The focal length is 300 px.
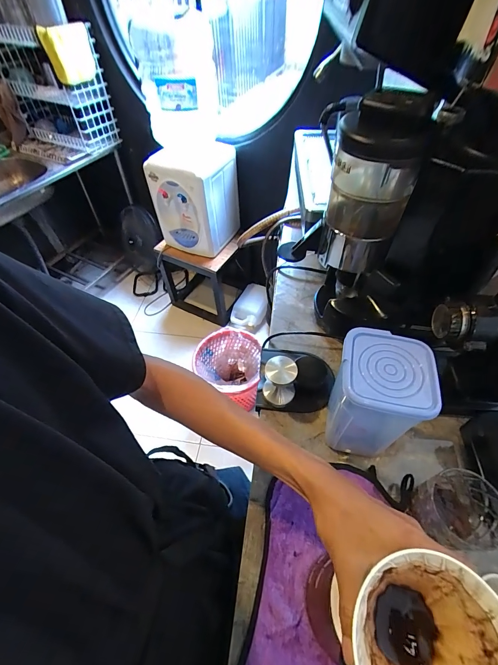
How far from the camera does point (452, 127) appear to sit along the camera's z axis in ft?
1.326

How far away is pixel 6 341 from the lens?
0.703ft

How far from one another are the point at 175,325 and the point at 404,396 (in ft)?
5.864

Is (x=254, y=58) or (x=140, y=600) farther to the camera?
(x=254, y=58)

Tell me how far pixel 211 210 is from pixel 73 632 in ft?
4.446

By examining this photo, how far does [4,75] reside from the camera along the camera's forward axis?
132.7 cm

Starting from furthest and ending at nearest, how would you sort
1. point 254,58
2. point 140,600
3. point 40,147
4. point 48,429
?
point 254,58 → point 40,147 → point 140,600 → point 48,429

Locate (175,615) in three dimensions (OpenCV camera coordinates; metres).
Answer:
(-0.074, 0.285, 0.304)

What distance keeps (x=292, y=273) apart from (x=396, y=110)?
42.0cm

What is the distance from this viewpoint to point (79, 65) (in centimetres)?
120.1

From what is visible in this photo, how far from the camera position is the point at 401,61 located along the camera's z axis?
466 mm

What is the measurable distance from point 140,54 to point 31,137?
3.052 ft

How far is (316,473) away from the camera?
0.297 meters

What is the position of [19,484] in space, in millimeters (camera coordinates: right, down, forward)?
(-142, 94, 187)

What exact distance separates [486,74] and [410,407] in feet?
1.124

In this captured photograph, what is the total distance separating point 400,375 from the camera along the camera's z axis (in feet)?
1.148

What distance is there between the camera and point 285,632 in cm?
35.3

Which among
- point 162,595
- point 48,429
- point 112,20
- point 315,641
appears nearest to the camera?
point 48,429

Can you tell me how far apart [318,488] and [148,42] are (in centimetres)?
122.2

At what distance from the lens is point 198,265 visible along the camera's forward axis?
4.948ft

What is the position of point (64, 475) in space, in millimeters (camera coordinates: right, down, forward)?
(-131, 101, 214)

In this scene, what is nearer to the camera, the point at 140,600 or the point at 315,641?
the point at 140,600

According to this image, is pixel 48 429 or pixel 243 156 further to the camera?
pixel 243 156
